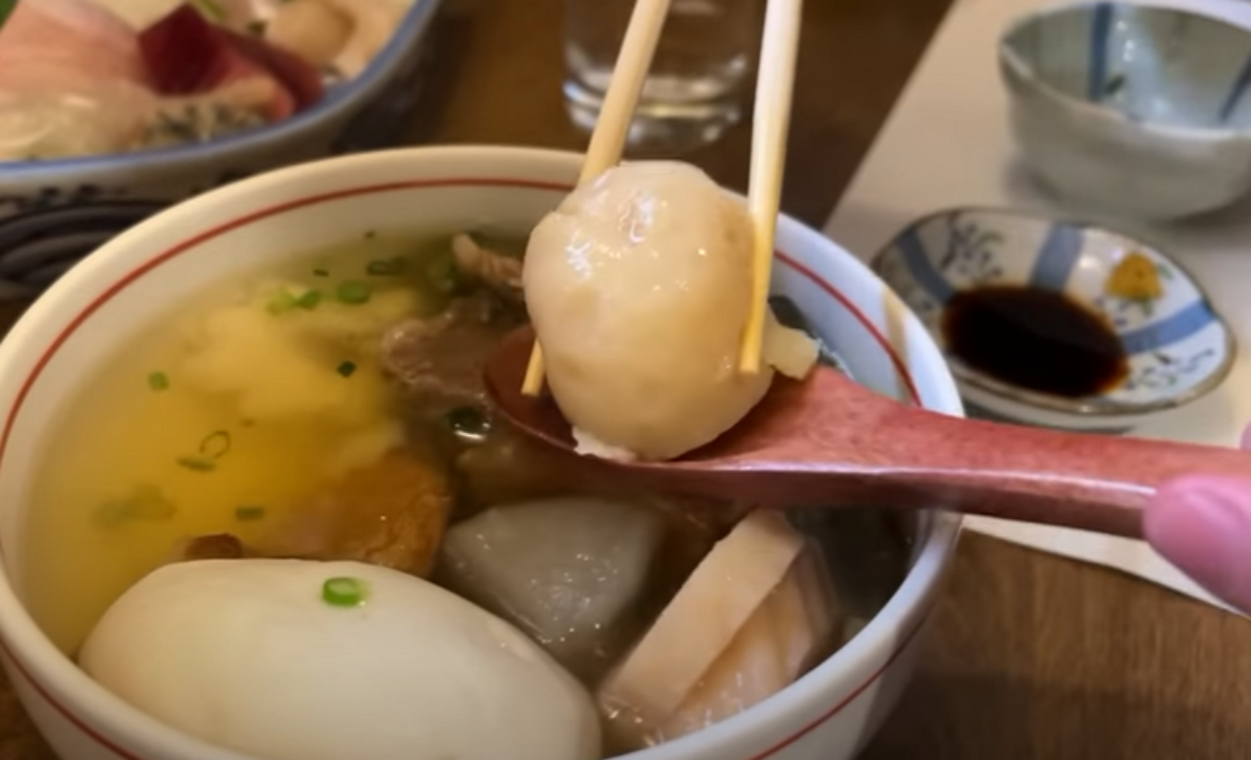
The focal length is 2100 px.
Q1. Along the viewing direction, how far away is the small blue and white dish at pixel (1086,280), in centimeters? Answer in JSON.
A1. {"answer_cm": 46}

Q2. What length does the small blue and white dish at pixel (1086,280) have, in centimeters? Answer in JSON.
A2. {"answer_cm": 8}

